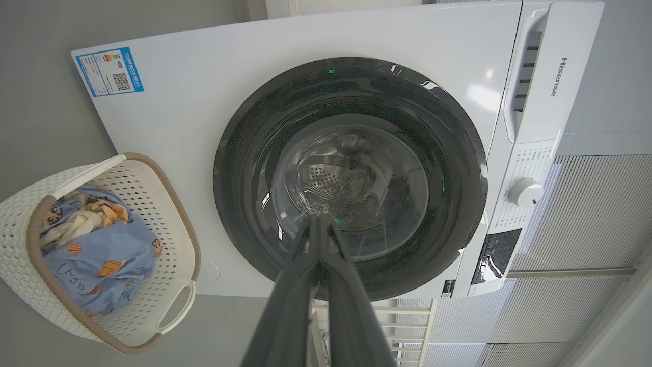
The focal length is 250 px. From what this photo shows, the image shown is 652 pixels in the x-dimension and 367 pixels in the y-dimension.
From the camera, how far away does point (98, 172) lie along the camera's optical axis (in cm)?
30.4

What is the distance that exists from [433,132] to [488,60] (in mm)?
120

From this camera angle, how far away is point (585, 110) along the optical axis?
113.0 centimetres

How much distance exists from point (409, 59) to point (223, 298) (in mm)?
915

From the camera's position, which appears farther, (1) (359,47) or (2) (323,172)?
(2) (323,172)

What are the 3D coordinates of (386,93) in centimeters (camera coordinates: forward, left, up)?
(34.4, -8.6, 11.9)

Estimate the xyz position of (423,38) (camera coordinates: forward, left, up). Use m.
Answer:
(0.327, -0.131, 0.187)

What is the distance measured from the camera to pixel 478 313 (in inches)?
69.46

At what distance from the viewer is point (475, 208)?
0.411m

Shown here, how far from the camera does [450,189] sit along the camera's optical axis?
41.6 centimetres

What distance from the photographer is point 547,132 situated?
0.388 m

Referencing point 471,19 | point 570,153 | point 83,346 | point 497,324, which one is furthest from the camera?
point 497,324

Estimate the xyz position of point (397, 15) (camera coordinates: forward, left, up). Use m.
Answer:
(0.314, -0.093, 0.211)

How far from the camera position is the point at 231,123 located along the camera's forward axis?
378 millimetres

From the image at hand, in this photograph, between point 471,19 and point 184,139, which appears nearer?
point 471,19

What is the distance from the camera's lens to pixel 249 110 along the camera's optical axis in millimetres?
367

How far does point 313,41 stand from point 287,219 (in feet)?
1.089

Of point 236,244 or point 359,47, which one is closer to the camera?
point 359,47

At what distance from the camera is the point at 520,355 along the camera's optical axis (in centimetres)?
198.2

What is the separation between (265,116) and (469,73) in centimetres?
30.0

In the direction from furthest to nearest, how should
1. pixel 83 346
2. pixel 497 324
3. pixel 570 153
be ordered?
pixel 497 324
pixel 570 153
pixel 83 346

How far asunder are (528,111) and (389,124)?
8.42 inches

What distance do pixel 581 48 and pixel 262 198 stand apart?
53.9cm
